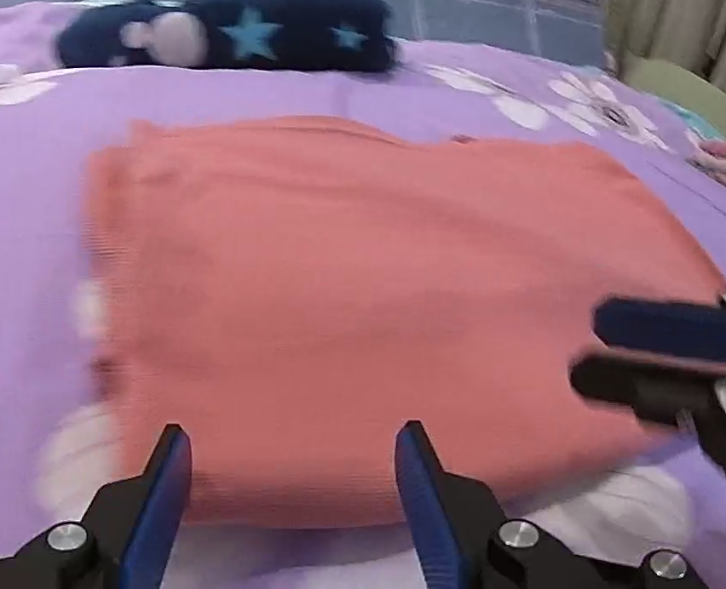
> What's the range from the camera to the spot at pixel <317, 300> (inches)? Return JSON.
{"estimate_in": 8.0}
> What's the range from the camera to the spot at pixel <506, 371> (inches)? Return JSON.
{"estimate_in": 7.8}
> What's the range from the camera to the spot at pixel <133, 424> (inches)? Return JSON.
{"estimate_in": 5.1}
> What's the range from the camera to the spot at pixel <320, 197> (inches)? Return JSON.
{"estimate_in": 10.4}
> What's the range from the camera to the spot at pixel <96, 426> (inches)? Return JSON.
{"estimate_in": 5.9}
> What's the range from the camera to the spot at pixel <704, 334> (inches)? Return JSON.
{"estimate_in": 5.5}
